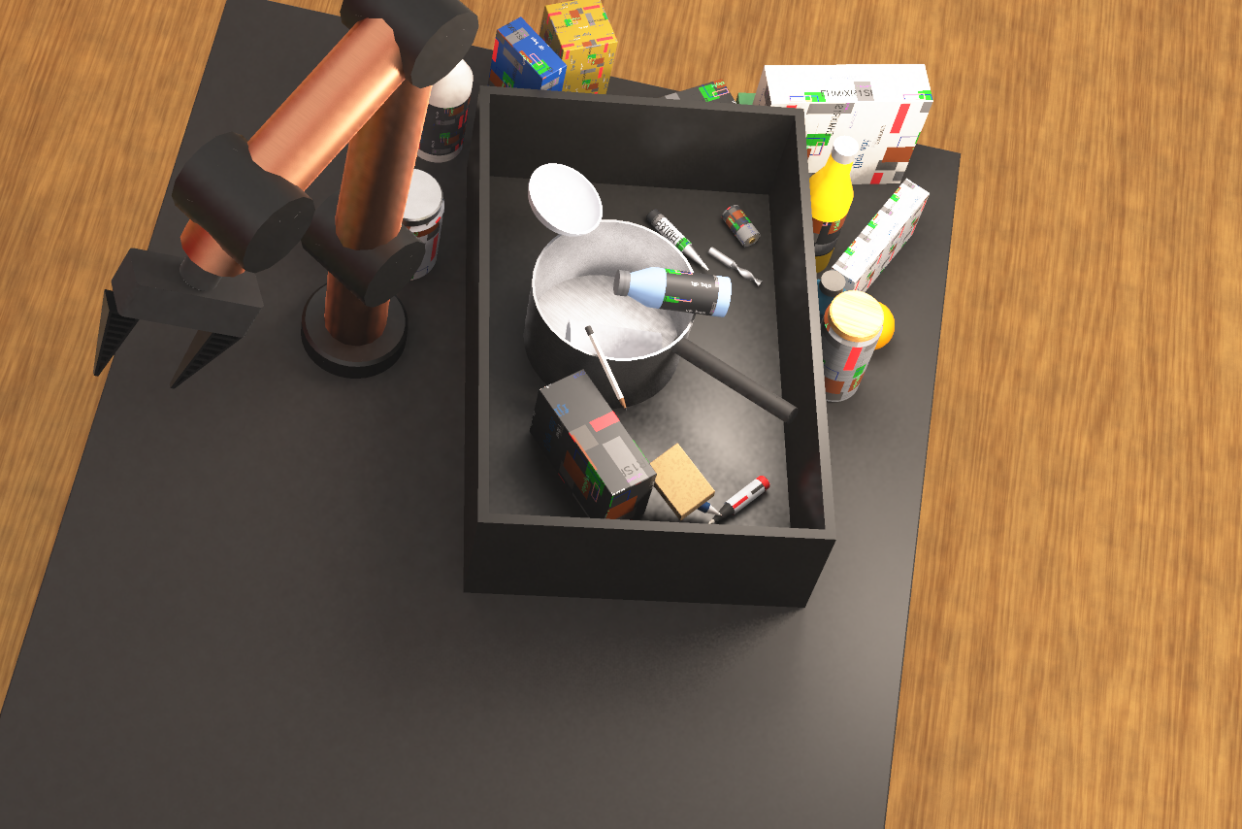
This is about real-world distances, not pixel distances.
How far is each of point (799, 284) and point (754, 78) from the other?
1.479 m

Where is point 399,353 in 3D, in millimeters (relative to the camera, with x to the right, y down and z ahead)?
(-266, -73, 3099)

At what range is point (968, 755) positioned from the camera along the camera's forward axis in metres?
3.900

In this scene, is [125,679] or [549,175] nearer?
[125,679]

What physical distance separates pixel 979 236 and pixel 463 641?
176.1 cm

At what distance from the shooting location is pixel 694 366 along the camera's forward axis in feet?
10.388

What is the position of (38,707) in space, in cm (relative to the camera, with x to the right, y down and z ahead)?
(-63.5, 31.9, 281.9)

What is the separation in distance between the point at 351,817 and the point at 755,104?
1.047m

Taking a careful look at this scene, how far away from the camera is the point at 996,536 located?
4105mm

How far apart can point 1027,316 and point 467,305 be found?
58.03 inches

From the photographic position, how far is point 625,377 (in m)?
3.053

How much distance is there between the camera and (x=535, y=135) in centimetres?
319.7

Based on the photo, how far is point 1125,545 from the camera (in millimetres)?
4131

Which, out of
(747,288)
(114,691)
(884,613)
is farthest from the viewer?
(747,288)

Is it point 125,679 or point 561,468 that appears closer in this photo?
point 125,679

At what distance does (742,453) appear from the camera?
311.2cm

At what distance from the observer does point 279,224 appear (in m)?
2.556
